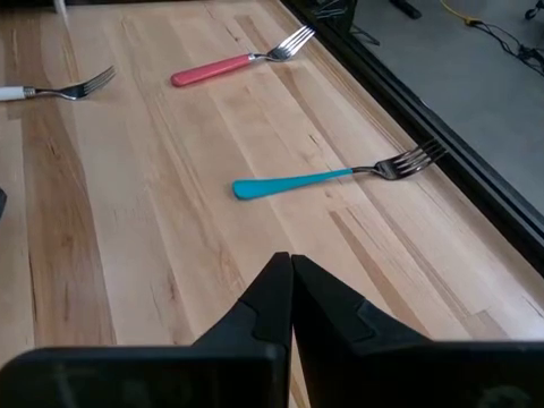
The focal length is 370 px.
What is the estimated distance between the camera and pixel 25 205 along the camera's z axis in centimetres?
26.4

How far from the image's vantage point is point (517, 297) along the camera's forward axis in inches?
11.24

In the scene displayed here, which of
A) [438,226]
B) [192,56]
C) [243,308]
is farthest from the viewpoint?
[192,56]

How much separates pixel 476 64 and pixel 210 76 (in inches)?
107.83

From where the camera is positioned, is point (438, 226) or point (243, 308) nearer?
point (243, 308)

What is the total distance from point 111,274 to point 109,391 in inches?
9.04

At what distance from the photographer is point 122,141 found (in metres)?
0.32

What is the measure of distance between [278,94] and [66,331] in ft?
1.00

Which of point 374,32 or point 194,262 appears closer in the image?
point 194,262

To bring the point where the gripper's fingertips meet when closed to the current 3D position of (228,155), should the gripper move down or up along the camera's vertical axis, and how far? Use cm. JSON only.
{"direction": "up", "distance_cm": 6.3}

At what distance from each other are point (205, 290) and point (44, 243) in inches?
4.64

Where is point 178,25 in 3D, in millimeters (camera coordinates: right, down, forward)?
(-121, -231, 469)

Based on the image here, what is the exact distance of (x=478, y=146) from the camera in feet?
6.40

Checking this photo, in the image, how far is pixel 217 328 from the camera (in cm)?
6.3

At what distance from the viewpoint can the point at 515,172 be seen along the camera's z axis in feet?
6.09

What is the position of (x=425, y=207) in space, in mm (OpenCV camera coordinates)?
(136, 4, 331)

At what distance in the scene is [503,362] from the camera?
0.115 ft

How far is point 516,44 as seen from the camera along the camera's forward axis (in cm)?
286.5

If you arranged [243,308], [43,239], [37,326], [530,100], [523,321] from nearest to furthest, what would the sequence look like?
[243,308] → [37,326] → [43,239] → [523,321] → [530,100]

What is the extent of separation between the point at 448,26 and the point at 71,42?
10.439 feet

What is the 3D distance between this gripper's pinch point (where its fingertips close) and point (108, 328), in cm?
16.5

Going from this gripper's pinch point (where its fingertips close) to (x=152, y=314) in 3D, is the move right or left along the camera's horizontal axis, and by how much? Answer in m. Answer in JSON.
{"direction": "left", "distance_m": 0.083}

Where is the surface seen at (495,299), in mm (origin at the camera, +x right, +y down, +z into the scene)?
(169, 72, 281)

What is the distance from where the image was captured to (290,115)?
386mm

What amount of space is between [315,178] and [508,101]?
8.246ft

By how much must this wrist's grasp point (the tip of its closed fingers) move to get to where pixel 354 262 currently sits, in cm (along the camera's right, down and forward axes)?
(5.6, 2.6, 17.3)

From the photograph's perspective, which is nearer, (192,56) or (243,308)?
(243,308)
